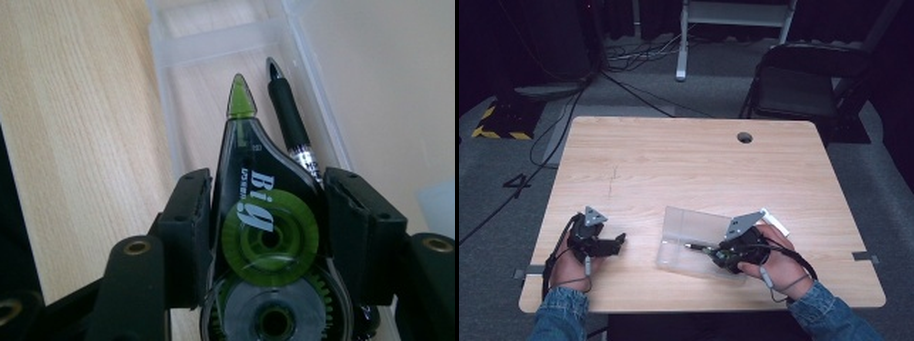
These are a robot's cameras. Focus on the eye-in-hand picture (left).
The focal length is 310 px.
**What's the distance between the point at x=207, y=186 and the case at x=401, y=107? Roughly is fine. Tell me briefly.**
~5 inches

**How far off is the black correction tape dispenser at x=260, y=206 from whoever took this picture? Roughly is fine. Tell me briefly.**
Approximately 4 inches.

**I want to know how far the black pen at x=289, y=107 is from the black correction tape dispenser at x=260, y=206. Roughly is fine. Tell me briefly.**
The distance is about 3 inches.

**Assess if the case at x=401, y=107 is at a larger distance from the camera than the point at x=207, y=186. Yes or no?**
yes

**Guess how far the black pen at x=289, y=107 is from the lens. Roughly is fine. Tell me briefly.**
Somewhere near 6 inches.

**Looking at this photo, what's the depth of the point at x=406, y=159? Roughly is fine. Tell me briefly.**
Somewhere near 6 inches.

